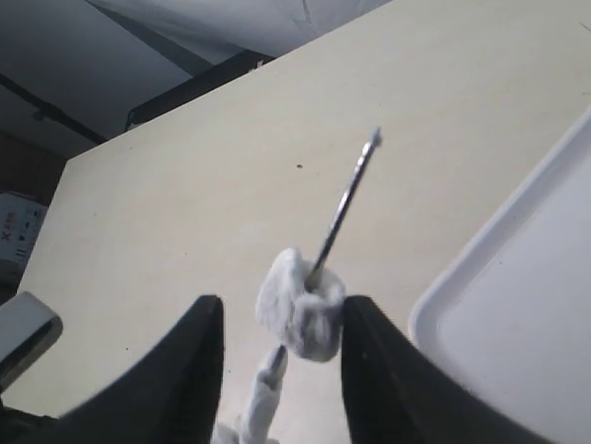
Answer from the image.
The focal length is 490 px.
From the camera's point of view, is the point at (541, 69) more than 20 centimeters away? yes
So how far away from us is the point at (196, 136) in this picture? 68.8 centimeters
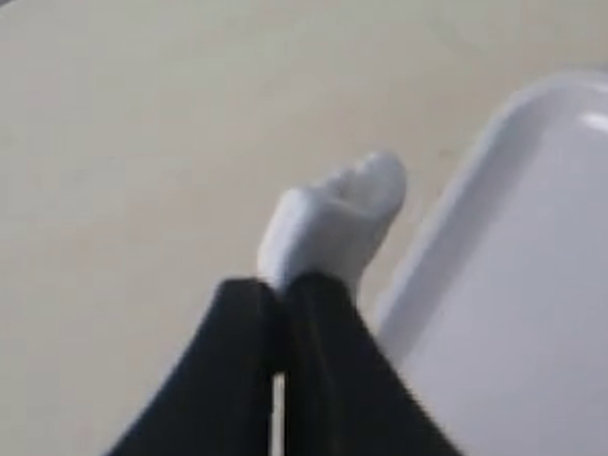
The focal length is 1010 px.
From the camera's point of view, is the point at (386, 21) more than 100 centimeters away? no
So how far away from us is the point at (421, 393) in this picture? 34.0 centimeters
